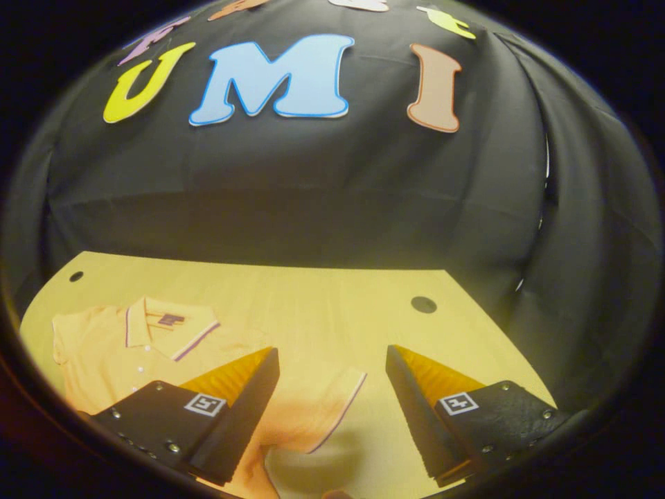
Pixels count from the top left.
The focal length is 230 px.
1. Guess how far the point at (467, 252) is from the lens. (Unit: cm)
around 49.7cm
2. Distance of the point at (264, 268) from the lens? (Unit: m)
around 0.456m
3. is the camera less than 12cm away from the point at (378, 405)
nope
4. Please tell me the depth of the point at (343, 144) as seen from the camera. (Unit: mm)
around 392mm
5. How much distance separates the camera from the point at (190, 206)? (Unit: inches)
around 15.7in
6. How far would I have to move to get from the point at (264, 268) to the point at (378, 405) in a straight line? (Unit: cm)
around 36.4cm
